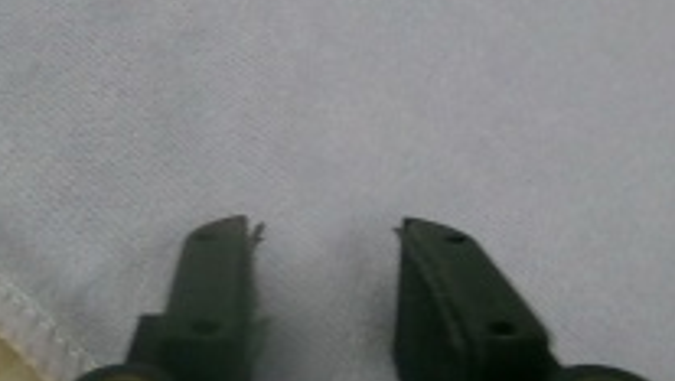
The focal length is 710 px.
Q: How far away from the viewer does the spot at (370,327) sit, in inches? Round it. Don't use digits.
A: four inches
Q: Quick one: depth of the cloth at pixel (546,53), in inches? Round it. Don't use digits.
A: five inches
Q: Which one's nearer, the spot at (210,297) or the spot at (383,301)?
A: the spot at (210,297)
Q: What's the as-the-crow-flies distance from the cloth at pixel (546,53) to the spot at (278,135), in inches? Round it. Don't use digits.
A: two inches
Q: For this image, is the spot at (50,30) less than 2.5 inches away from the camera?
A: no
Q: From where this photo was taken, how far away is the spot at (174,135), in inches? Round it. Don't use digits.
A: four inches
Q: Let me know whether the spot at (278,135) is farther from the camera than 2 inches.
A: yes
